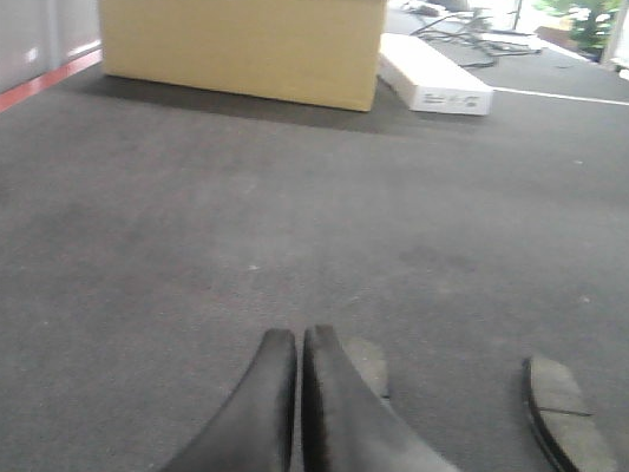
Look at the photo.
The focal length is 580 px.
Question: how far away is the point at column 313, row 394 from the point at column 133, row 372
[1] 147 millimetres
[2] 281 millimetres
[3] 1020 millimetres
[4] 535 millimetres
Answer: [2]

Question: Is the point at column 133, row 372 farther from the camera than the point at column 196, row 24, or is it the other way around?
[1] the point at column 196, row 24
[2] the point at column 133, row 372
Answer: [1]

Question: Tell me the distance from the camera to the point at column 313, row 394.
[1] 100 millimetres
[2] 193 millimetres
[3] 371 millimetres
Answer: [1]

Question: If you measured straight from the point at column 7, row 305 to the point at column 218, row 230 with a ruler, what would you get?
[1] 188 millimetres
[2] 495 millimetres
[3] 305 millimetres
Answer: [1]

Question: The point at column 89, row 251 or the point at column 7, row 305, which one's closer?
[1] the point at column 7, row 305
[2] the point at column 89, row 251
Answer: [1]

